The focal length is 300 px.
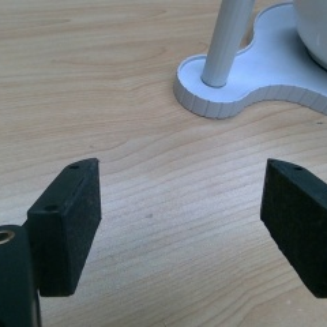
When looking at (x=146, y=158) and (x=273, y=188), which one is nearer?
(x=273, y=188)

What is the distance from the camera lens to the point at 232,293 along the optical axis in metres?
0.15

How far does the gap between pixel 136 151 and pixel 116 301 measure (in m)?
0.09

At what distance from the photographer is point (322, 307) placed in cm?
15.6

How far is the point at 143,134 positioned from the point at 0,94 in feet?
0.35

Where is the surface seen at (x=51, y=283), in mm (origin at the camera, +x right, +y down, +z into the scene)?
(-28, 30, 73)

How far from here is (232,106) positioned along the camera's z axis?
0.719 feet

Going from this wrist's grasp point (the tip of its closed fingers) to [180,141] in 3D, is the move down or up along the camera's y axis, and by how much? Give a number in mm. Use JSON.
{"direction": "up", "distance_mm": 23}

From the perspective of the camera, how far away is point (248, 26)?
0.30m

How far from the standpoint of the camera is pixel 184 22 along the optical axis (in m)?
0.30

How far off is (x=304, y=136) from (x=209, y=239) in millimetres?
118

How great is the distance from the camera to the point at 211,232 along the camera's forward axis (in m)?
0.17

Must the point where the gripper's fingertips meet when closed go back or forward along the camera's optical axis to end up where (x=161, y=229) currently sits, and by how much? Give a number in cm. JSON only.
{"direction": "forward", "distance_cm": 5.4}

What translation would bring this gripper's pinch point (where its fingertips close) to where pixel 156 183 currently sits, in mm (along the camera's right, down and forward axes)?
(-11, 5, 71)

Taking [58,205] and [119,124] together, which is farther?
[119,124]

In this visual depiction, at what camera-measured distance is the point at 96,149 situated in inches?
7.62

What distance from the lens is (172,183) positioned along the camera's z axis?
18.7 cm

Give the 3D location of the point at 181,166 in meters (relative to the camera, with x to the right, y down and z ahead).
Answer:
(0.012, 0.002, 0.195)

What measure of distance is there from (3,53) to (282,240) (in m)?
0.24

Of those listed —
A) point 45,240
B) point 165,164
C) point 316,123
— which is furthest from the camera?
point 316,123

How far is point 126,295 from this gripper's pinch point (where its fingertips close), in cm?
7.0

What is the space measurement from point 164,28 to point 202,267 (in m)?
0.23

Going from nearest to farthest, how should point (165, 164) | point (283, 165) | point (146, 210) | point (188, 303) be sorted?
point (283, 165) → point (188, 303) → point (146, 210) → point (165, 164)

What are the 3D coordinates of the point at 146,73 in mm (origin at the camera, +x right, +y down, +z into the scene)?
(-14, -75, 244)

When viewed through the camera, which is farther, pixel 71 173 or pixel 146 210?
pixel 146 210

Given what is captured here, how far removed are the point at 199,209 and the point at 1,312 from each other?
0.460 feet

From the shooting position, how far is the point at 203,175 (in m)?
0.19
